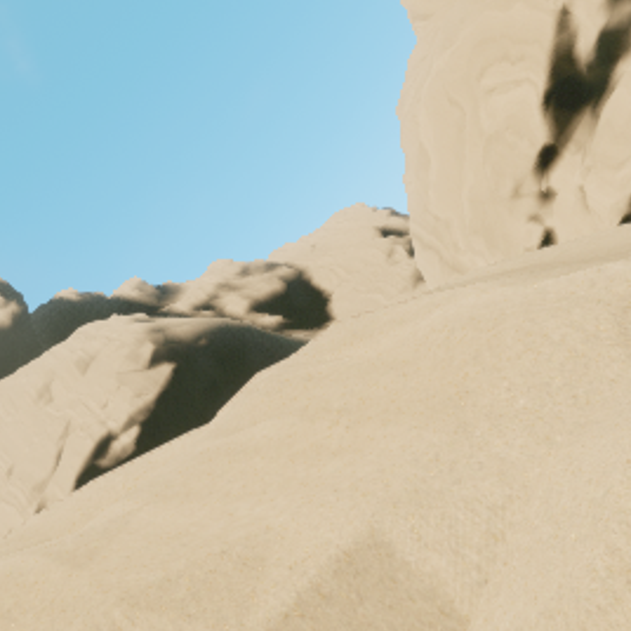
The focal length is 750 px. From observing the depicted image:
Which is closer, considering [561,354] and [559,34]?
[561,354]

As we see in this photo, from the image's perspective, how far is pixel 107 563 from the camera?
2.14 meters

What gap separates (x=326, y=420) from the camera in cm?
238

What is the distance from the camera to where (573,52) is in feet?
108

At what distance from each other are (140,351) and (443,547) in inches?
2624

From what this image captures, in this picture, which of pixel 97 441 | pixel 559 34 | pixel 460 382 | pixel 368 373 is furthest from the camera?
pixel 97 441

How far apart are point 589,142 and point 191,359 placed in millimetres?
43943

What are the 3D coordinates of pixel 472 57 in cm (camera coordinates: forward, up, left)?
(3478, 1198, -699)

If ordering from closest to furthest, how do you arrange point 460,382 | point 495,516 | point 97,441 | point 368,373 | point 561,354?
point 495,516 → point 561,354 → point 460,382 → point 368,373 → point 97,441

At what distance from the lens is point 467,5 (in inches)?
1419

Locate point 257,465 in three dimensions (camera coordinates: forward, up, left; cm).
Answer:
(239, -43, 20)

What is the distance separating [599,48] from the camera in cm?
3308

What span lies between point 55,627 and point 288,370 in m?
1.37

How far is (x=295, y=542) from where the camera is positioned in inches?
74.0

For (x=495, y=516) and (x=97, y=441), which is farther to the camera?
(x=97, y=441)

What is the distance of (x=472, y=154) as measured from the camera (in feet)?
118

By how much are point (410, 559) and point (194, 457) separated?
1166mm

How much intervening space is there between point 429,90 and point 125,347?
39677 mm

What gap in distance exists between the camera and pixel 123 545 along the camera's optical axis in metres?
2.24

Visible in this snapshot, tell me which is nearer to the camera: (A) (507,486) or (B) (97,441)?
(A) (507,486)

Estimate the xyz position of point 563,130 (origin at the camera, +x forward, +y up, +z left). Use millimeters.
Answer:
(33221, 8054, -10182)

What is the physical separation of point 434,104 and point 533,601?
1503 inches

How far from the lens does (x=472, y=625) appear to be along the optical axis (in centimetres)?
164
